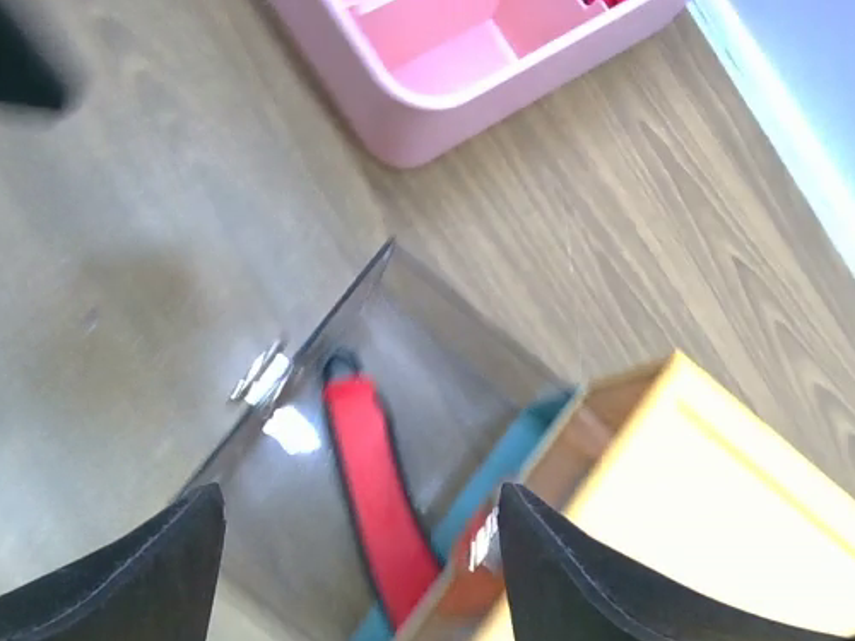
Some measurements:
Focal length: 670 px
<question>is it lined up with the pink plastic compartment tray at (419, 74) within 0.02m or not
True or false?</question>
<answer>false</answer>
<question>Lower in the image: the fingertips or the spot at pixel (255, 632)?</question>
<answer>the spot at pixel (255, 632)</answer>
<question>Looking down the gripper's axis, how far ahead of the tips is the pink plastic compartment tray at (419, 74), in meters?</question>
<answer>0.305m</answer>
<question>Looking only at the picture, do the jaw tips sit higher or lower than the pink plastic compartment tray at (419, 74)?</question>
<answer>lower</answer>
